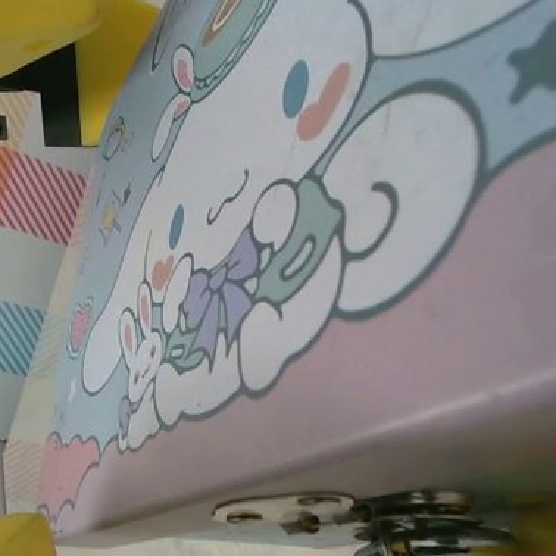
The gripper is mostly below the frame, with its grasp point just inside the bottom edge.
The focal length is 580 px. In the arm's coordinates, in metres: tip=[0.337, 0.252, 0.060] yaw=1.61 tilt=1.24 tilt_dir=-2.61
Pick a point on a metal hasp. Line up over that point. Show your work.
Metal hasp: pixel (284, 512)
Spot straight below the gripper: (278, 540)
Offset right in the picture ≈ 0.021 m
Offset up in the picture ≈ -0.001 m
Picture right, in the arm's axes = (cos(yaw), sin(yaw)) = (cos(1.61), sin(1.61)) = (-0.039, 0.999)
Picture up, in the arm's axes = (-sin(yaw), cos(yaw)) = (-0.999, -0.039)
Move = offset right · picture right + offset up · picture up = 0.021 · (-0.039, 0.999) + (-0.001) · (-0.999, -0.039) = (0.000, 0.021) m
New position = tip + move = (0.337, 0.252) + (0.000, 0.021) = (0.337, 0.273) m
Distance to move = √(0.000² + 0.021²) = 0.021 m
Lined up already (within 0.02 m)? 0.021 ≥ 0.02, so no
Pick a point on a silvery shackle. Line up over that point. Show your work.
Silvery shackle: pixel (424, 534)
Spot straight below the gripper: (278, 540)
Offset right in the picture ≈ 0.025 m
Offset up in the picture ≈ -0.002 m
Picture right, in the arm's axes = (cos(yaw), sin(yaw)) = (cos(1.61), sin(1.61)) = (-0.039, 0.999)
Picture up, in the arm's axes = (-sin(yaw), cos(yaw)) = (-0.999, -0.039)
Move = offset right · picture right + offset up · picture up = 0.025 · (-0.039, 0.999) + (-0.002) · (-0.999, -0.039) = (0.001, 0.025) m
New position = tip + move = (0.337, 0.252) + (0.001, 0.025) = (0.338, 0.277) m
Distance to move = √(0.001² + 0.025²) = 0.025 m
Lined up already (within 0.02 m)? 0.025 ≥ 0.02, so no
